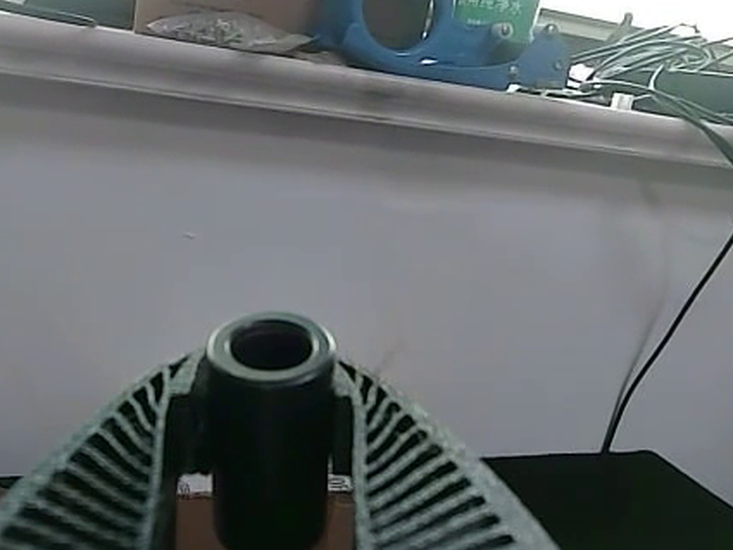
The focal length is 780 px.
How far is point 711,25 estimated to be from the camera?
860 millimetres

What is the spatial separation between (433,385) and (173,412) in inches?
19.11

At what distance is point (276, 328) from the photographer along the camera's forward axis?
5.35 inches

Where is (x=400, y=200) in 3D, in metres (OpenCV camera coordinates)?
(0.023, -0.051, 0.535)

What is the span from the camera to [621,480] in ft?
1.947

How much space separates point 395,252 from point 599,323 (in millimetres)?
194

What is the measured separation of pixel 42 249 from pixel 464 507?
40.5 centimetres

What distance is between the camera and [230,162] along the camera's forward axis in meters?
0.477

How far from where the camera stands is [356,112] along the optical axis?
1.563ft

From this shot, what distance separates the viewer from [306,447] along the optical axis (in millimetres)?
128

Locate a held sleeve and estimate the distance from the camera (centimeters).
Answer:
(266, 445), 12.5 centimeters

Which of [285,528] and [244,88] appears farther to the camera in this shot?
[244,88]

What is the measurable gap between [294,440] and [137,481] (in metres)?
0.030

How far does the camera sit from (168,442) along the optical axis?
0.375ft

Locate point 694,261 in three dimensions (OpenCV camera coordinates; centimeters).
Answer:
(26.1, -1.2, 65.8)

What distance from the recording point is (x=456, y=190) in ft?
1.803

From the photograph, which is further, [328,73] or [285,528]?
[328,73]

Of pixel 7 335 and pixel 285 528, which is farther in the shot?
pixel 7 335
